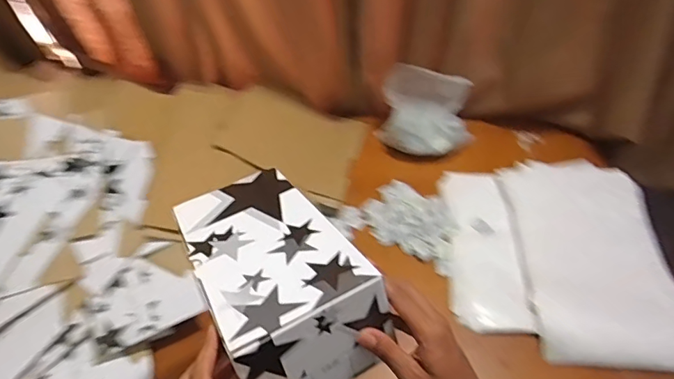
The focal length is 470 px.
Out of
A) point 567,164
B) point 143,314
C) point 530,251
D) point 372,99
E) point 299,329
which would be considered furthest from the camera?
point 372,99

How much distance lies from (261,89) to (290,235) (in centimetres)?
75.3

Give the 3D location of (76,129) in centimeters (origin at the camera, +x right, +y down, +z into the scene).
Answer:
(-57.7, -13.4, 102.1)

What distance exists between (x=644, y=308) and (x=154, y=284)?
2.880 ft

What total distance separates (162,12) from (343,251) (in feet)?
2.900

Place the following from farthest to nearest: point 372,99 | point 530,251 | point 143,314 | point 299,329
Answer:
point 372,99 → point 530,251 → point 143,314 → point 299,329

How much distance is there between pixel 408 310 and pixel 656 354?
0.629 m

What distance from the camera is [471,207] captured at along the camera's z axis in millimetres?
1036

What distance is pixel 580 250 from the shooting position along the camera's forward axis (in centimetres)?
93.4

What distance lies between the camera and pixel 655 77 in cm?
113.3

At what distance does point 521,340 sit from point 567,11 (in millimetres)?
818

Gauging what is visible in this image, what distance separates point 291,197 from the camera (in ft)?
1.883

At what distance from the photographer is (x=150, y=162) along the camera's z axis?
3.304 feet

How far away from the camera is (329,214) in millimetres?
1045

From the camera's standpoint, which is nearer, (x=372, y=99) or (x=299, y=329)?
(x=299, y=329)

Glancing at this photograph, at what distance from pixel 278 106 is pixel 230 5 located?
0.932 ft

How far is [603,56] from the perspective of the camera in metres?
1.189

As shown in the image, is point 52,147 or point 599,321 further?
point 52,147

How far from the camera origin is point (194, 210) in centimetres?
59.0

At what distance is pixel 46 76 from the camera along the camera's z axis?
122.9cm

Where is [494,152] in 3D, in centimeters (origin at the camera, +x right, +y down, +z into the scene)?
(38.6, -9.4, 116.5)

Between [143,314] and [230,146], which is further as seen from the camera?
[230,146]

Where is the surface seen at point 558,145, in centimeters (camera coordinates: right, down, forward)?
(53.4, -10.7, 114.5)
